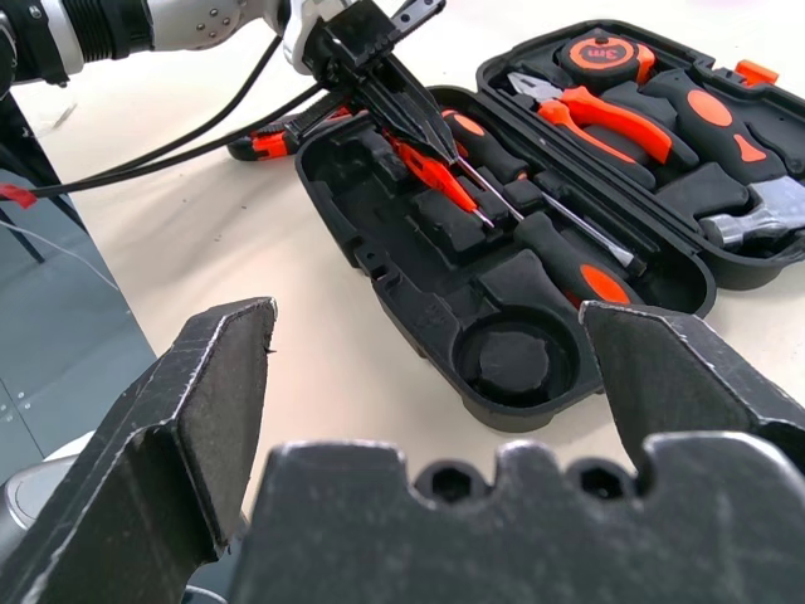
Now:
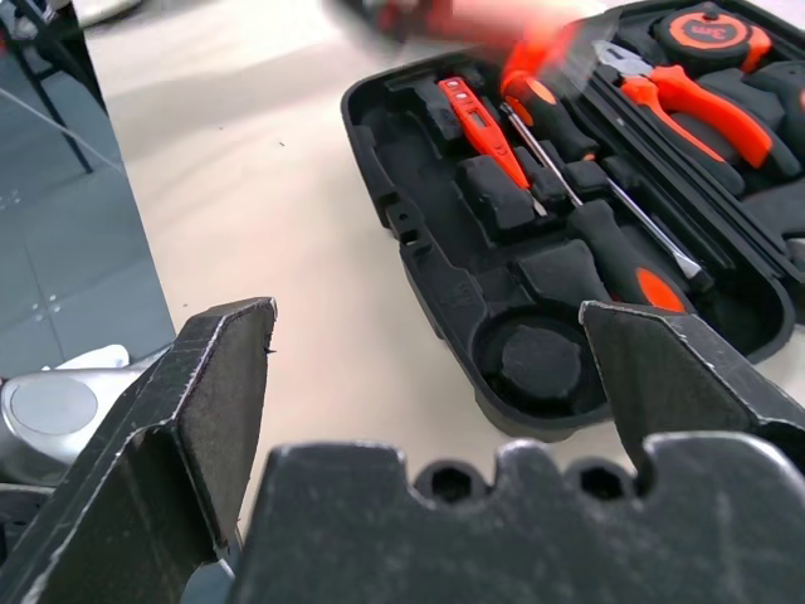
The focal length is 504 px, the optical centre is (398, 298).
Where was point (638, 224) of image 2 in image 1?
[574, 227]
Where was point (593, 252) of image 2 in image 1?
[540, 258]
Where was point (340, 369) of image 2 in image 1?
[337, 401]
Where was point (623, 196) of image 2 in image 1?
[557, 205]
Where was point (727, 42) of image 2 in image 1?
[619, 60]
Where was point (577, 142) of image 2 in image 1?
[510, 165]
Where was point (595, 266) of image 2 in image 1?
[544, 270]
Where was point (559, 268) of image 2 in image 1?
[514, 277]
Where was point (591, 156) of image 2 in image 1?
[524, 175]
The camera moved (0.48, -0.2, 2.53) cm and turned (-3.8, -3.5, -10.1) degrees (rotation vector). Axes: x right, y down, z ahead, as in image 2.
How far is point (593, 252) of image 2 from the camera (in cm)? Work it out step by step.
In image 1: (540, 258)
Lens distortion: small
Corrected for the turn = (540, 258) rotated by (3.8, 3.5, 10.1) degrees = (583, 252)
Shift in x = 583 − 593 = -10 px
Pixels from centre = 583 − 398 = 185 px
Depth = (focal length × move right − pixels from centre × move ahead) / shift = (504 × 0.48 − 185 × 2.53) / (-10) = (241.92 − 468.05) / (-10) = -226.13 / (-10) = 22.6 cm
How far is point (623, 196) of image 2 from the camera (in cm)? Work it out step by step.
In image 1: (557, 205)
Lens distortion: small
Corrected for the turn = (557, 205) rotated by (3.8, 3.5, 10.1) degrees = (611, 201)
Shift in x = 611 − 623 = -12 px
Pixels from centre = 611 − 398 = 213 px
Depth = (focal length × move right − pixels from centre × move ahead) / shift = (504 × 0.48 − 213 × 2.53) / (-12) = (241.92 − 538.89) / (-12) = -296.97 / (-12) = 24.7 cm
